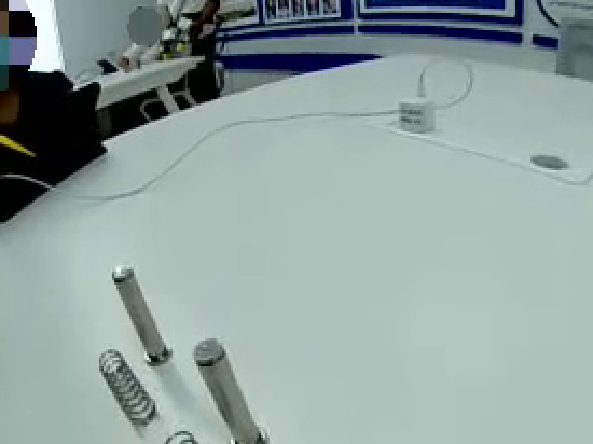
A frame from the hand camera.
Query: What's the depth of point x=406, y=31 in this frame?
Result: 2578 mm
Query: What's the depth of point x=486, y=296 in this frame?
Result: 240 mm
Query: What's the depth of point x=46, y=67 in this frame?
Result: 3853 mm
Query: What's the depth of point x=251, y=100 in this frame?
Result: 840 mm
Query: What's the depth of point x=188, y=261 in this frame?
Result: 333 mm
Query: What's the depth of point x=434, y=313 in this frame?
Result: 235 mm
